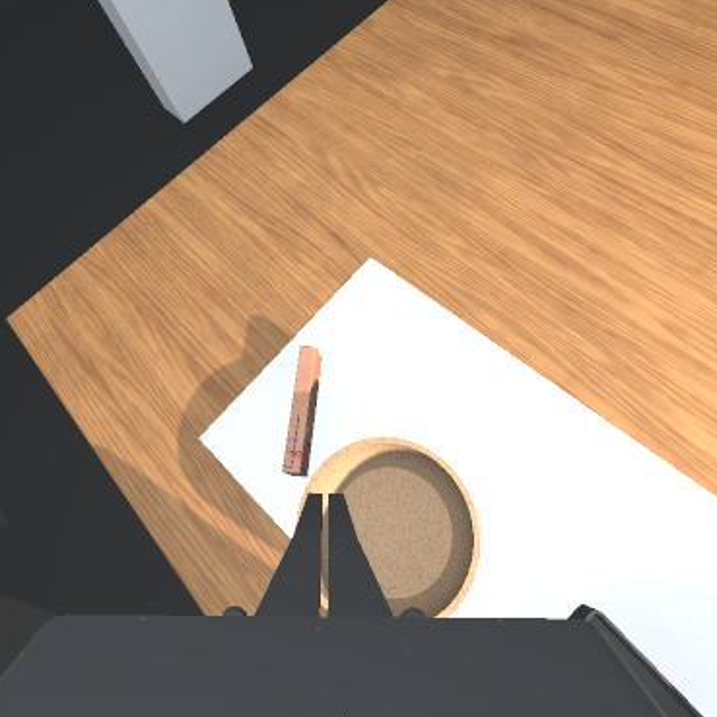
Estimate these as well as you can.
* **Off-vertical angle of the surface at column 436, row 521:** 90°
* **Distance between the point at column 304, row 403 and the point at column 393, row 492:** 102 millimetres
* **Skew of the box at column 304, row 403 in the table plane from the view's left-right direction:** 85°
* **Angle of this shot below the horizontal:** 70°
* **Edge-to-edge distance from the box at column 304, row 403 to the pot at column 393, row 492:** 19 millimetres
